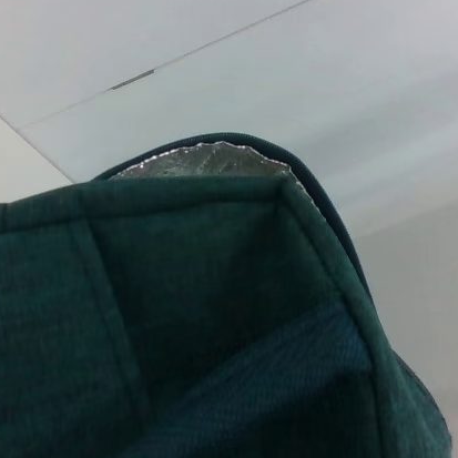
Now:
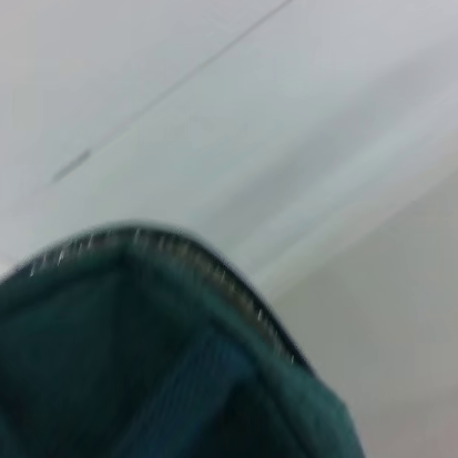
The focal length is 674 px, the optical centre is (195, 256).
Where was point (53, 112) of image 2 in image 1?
[130, 19]
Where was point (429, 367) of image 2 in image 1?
[421, 367]
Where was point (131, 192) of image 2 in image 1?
[182, 122]
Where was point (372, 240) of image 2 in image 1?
[397, 230]
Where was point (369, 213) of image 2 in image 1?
[403, 203]
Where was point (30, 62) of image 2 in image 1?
out of view
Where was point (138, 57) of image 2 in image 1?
out of view
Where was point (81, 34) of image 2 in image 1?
out of view
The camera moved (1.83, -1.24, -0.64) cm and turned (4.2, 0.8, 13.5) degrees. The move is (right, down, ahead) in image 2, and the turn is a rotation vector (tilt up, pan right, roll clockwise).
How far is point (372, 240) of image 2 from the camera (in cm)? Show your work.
Same point in image 1: (397, 230)
Lens distortion: small
Without the rotation = (397, 230) rotated by (-4.2, -0.8, -13.5) degrees = (381, 234)
Parallax in x = 381 - 372 = 9 px, too small to triangulate
Depth by eye ~ 160.1 cm
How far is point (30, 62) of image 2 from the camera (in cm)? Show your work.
Same point in image 1: out of view, so can't triangulate
Depth by eye ~ 48.7 cm
